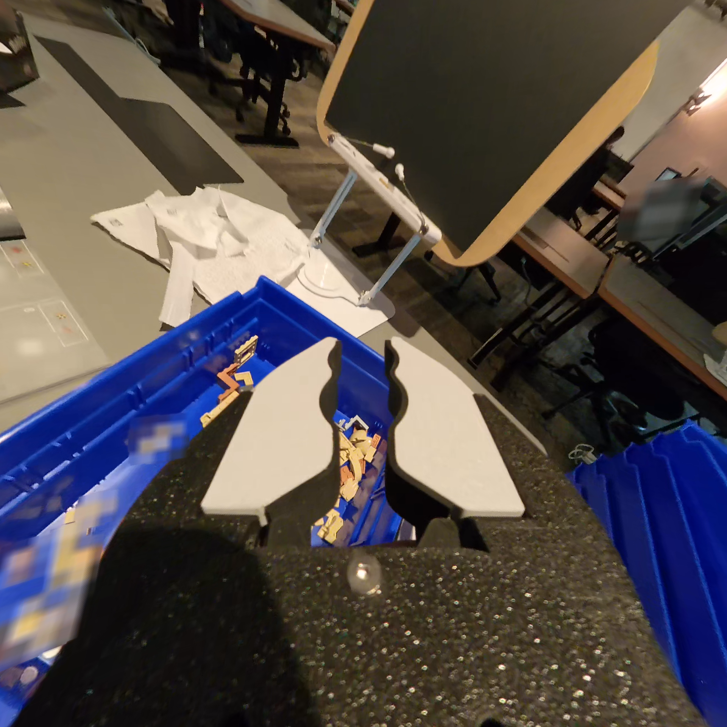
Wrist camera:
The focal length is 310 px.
1. distance from camera to the blue bin at pixel x=118, y=397? A rough figure will do.
roughly 20 centimetres
2. Depth to the point at x=476, y=145, please. A rough figure will do.
roughly 32 centimetres
3. Judging from the image, how far is the blue bin at pixel x=118, y=397 from the point at x=429, y=304? A rough figure will do.
roughly 194 centimetres
4. Judging by depth only, is the point at x=380, y=242 nearer to the viewer than the point at x=319, y=387? (Y/N)
N
